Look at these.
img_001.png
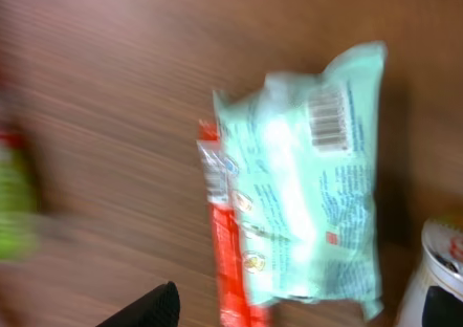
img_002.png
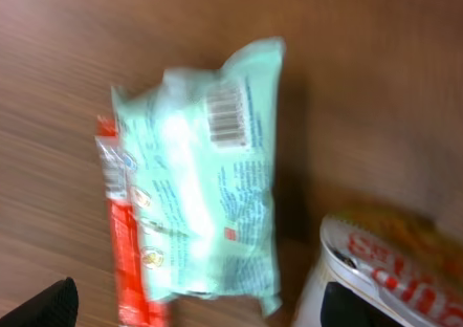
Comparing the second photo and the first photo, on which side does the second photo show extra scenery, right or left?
right
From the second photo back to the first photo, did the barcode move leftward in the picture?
no
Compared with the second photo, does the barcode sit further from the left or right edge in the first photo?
left
